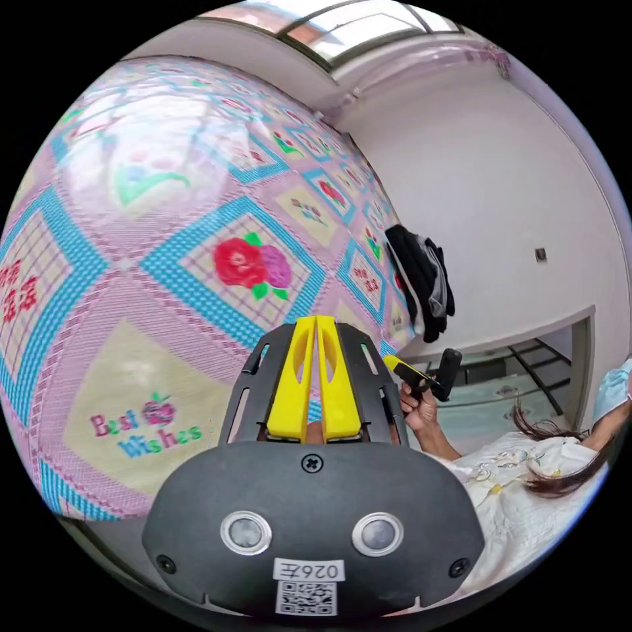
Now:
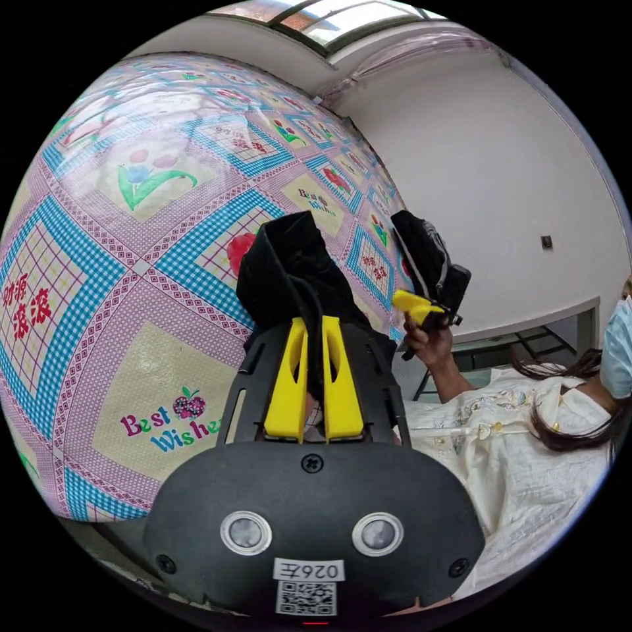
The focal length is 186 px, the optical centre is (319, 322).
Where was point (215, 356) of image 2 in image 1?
[189, 361]
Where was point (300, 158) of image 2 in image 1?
[296, 170]
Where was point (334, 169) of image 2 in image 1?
[330, 182]
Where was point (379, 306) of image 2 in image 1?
[369, 318]
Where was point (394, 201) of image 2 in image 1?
[389, 216]
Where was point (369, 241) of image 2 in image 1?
[362, 253]
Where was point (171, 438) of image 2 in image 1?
[138, 444]
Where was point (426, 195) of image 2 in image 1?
[421, 211]
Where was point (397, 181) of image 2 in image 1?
[393, 197]
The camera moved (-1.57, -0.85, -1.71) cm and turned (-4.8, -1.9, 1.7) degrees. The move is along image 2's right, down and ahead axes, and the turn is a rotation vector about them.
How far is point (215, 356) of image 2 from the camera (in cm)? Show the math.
Same point in image 1: (189, 361)
Lens distortion: too large to triangulate
Depth ≈ 23.0 cm
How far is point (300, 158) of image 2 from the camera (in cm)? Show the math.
Same point in image 1: (296, 170)
Lens distortion: too large to triangulate
Depth ≈ 48.2 cm
